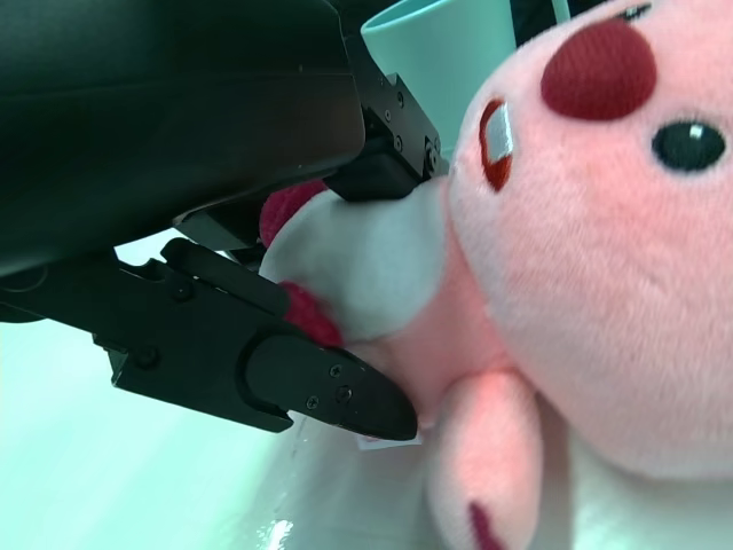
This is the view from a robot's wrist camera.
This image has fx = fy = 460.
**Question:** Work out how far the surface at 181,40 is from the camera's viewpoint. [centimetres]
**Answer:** It's roughly 6.2 cm from the lens.

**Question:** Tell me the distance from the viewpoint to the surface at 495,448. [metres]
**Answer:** Depth: 0.105 m.

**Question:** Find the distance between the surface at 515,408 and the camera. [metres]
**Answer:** It's about 0.112 m away.

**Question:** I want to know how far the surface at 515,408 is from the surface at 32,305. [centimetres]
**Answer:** I get 10.1 cm.

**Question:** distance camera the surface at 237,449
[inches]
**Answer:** Around 7.0 in.

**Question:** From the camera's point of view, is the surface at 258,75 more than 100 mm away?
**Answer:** No

